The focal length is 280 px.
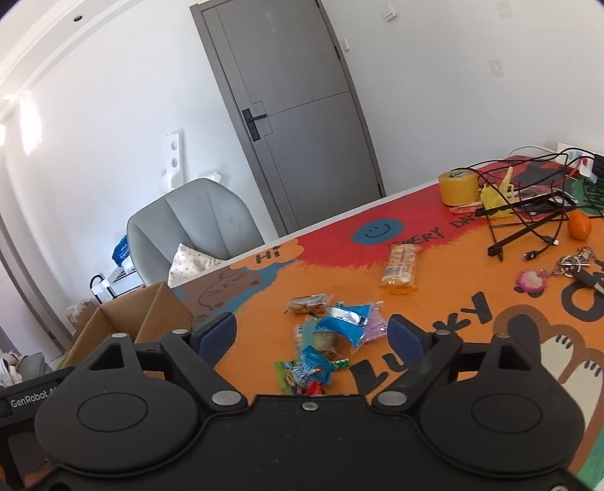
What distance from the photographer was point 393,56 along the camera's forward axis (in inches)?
42.72

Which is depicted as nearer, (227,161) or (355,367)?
(355,367)

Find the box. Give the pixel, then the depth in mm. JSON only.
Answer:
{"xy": [158, 314], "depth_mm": 315}

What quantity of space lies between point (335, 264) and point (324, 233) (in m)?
0.13

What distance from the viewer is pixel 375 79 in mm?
1393

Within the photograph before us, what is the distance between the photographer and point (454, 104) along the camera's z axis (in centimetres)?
86.6

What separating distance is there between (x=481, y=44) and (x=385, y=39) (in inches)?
25.42

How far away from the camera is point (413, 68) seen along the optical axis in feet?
3.28

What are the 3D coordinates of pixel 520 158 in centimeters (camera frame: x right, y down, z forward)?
(56.9, -24.7, 58.0)

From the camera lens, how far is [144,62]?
140.5 cm

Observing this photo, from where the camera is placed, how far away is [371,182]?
2.08m

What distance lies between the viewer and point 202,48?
57.72 inches

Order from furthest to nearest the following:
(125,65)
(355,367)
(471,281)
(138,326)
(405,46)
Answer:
(125,65) > (405,46) > (138,326) > (471,281) > (355,367)

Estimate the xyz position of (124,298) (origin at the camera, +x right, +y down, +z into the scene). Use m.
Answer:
(-0.291, 0.077, 0.366)

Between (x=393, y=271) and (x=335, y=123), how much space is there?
5.785ft

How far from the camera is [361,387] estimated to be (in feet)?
0.80

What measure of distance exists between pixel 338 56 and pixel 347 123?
512 millimetres

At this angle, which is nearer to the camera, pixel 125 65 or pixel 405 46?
pixel 405 46
